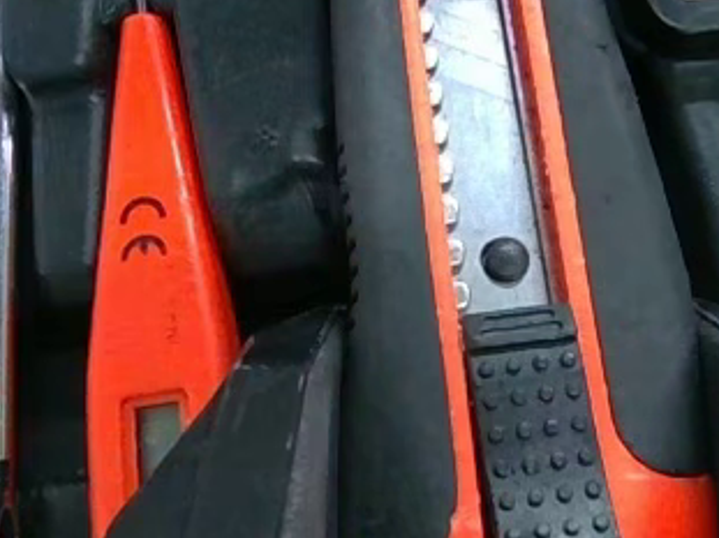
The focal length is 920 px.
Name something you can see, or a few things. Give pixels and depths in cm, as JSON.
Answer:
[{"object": "slim orange tester screwdriver", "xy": [158, 310], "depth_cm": 10.0}, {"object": "orange-and-black utility knife", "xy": [500, 287], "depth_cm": 10.2}]

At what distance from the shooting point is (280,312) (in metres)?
0.11

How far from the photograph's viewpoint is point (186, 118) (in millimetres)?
111

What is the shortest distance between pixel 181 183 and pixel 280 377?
0.03 meters

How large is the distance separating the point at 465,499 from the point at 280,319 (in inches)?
1.26

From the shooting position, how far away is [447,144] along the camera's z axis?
108mm

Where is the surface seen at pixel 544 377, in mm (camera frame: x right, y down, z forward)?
(19, 11, 93)

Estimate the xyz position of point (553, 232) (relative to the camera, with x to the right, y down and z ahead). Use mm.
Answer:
(22, -4, 101)

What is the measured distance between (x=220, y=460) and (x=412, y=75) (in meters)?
0.05

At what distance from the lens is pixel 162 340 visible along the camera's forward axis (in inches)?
3.90

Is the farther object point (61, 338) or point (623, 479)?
point (61, 338)

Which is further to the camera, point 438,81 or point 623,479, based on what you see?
point 438,81

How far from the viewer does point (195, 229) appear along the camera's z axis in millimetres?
104

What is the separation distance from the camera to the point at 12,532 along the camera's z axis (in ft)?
0.34

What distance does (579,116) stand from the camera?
104 mm

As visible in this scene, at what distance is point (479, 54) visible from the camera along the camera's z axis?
0.11 m
